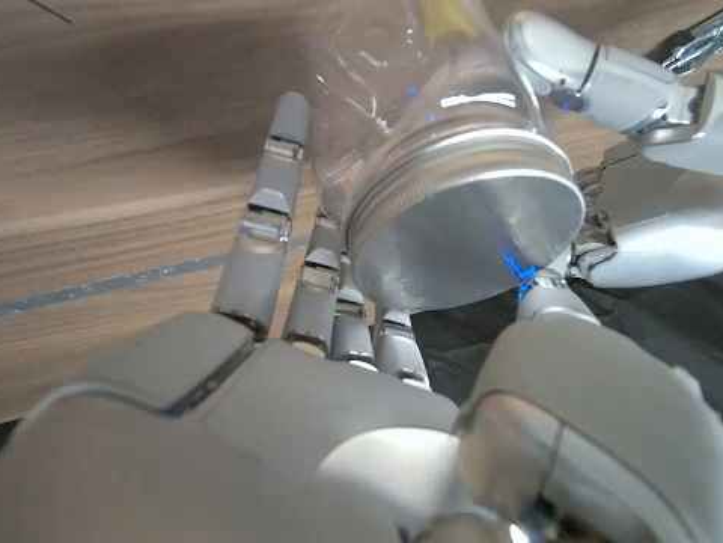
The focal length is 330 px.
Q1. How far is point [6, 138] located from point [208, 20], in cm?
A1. ~12.1 cm.

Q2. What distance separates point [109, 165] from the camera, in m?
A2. ~0.209 m.

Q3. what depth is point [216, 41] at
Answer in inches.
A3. ~6.8 in.

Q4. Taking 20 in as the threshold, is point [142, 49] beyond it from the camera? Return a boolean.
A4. False

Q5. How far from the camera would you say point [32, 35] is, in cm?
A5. ~15.2 cm.

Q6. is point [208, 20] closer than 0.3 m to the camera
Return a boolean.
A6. True

